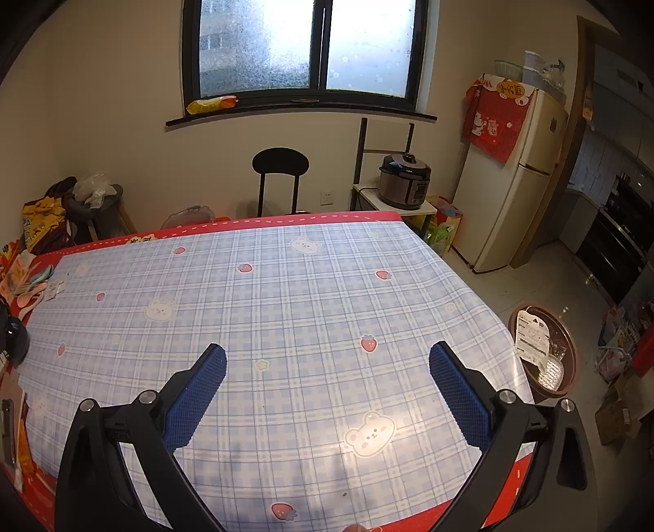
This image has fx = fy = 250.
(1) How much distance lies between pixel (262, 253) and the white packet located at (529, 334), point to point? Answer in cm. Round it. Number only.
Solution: 63
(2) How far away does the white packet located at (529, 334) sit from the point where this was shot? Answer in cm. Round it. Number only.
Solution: 42
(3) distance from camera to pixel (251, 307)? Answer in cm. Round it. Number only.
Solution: 41
